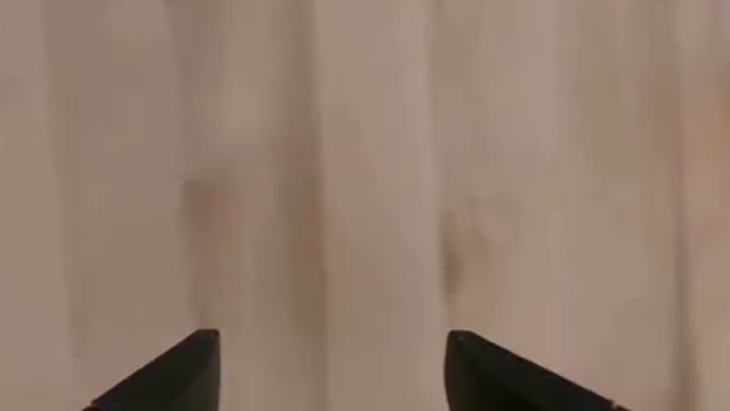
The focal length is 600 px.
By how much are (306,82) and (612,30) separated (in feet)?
0.375

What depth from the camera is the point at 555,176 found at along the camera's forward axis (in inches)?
9.23

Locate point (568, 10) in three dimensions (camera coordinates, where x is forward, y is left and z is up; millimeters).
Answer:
(236, -73, 71)

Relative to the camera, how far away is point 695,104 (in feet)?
0.796

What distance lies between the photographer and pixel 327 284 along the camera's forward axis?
0.725 feet

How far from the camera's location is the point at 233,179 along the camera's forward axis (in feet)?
0.708

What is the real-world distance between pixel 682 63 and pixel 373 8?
0.383 ft

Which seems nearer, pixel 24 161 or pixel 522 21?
pixel 24 161

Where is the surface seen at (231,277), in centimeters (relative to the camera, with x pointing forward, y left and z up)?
(21.5, 4.9, -2.6)

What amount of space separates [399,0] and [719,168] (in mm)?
136

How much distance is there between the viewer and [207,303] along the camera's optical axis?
21.4 centimetres

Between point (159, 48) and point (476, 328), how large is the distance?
0.511 ft

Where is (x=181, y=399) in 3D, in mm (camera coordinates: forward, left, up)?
(73, 23, -25)

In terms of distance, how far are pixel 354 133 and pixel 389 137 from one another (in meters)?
0.013

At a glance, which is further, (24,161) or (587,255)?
(587,255)

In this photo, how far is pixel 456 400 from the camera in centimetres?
10.2

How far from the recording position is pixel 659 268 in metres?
0.240

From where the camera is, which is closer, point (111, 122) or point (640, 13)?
point (111, 122)

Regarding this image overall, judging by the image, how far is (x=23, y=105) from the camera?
0.671 ft

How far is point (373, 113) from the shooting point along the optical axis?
224 mm

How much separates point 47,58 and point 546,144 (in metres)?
0.185
